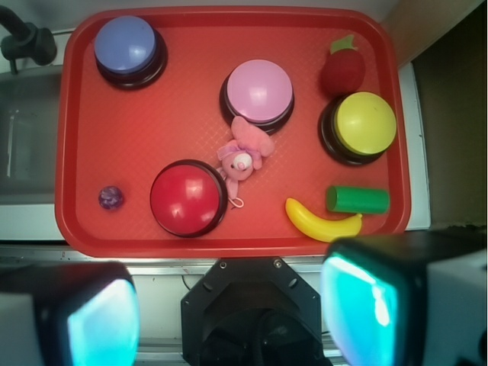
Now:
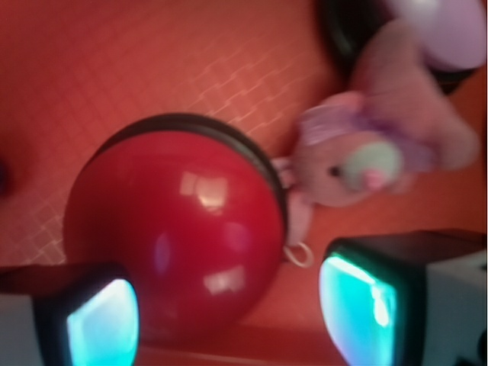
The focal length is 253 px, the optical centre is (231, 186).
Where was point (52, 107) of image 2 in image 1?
[135, 168]
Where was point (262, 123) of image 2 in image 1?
[211, 156]
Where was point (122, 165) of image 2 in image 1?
[166, 177]
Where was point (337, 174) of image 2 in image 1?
[233, 167]
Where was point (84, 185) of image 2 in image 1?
[156, 186]
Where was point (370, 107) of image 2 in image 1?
[239, 143]
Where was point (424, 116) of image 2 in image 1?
[254, 141]
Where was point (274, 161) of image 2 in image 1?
[217, 169]
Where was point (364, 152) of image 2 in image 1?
[237, 157]
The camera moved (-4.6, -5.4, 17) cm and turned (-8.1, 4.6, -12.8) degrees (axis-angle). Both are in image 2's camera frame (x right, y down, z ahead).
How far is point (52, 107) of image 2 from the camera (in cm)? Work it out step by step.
In image 1: (135, 168)
Lens distortion: too large to triangulate
Depth by eye ~ 10.0 cm
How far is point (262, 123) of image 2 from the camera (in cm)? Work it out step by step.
In image 1: (211, 156)
Lens distortion: small
Corrected for the turn = (211, 156) rotated by (8.1, -4.6, 12.8) degrees = (201, 113)
Disparity in x = 201 - 262 = -61 px
Pixels from centre = 201 - 231 = -30 px
Depth = (focal length * move right - pixels from centre * move ahead) / disparity = (253 * (-4.6) - (-30) * 17) / (-61) = (-1163.8 - (-510)) / (-61) = -653.8 / (-61) = 10.7 cm
